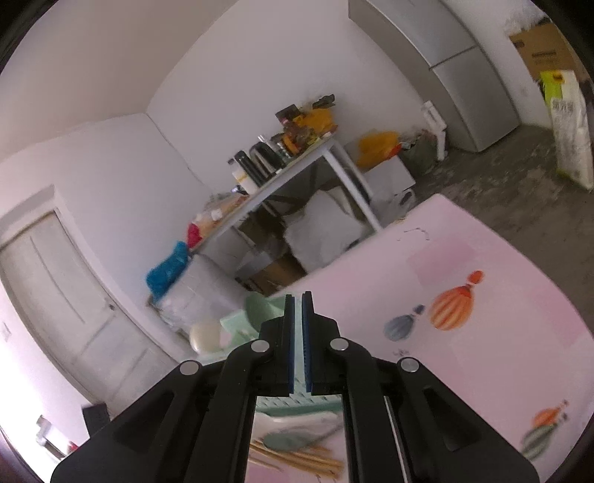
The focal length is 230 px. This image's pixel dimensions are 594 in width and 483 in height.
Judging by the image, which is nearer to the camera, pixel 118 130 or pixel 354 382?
pixel 354 382

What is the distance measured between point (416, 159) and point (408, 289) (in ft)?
5.568

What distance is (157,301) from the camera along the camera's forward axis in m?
1.160

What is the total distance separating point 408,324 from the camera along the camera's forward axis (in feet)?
0.800

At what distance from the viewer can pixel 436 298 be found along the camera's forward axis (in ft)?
0.791

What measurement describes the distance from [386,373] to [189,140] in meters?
2.907

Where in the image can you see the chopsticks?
(297, 461)

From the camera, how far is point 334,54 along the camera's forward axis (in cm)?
153.5

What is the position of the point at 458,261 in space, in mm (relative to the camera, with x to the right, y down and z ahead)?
(225, 22, 254)

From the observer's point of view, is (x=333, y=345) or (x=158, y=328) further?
(x=158, y=328)

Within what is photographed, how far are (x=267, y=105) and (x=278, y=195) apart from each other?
0.934 m

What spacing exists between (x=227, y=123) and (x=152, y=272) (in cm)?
178.4

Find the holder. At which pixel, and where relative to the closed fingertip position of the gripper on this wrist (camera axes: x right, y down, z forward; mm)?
(237, 323), offset (-66, 53, 118)

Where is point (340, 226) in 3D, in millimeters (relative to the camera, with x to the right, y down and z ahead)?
(319, -131, 1562)

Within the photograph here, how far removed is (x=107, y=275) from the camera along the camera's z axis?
4.364 ft

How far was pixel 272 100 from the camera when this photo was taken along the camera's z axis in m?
1.904

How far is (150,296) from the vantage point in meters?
1.437

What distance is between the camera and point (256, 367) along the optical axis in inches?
2.79

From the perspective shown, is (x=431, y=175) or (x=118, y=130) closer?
(x=431, y=175)
